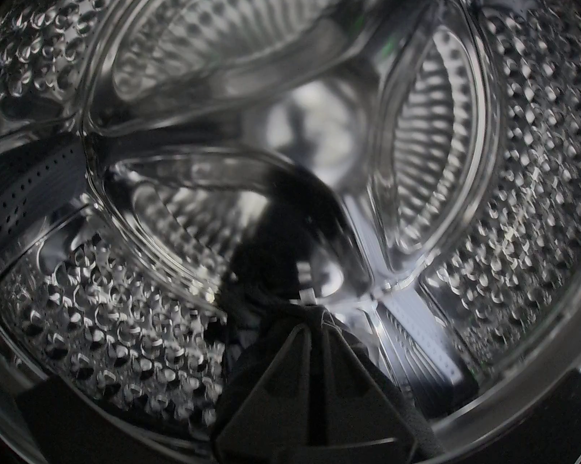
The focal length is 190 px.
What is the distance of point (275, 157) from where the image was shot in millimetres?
170

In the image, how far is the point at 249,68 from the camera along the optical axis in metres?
0.116

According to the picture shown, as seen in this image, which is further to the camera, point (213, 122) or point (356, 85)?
point (213, 122)

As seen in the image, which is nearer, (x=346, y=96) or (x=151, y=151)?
(x=346, y=96)

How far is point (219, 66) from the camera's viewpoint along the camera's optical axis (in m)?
0.114

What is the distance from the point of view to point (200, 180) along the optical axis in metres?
0.181

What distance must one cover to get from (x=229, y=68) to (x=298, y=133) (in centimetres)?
7.9

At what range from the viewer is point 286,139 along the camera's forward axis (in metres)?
0.158

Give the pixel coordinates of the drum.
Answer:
(529, 189)

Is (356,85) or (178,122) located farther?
(178,122)

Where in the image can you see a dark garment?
[254, 310]

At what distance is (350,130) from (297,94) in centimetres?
5.7

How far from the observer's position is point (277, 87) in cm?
12.6

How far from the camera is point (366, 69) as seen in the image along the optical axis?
11.1 centimetres

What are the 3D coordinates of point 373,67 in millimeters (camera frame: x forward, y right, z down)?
(109, 62, -131)

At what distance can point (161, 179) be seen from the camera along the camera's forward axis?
177 millimetres

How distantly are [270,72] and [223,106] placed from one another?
0.156ft

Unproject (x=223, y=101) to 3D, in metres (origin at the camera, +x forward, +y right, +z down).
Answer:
(0.133, -0.058, -0.107)

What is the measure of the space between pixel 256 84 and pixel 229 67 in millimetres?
27
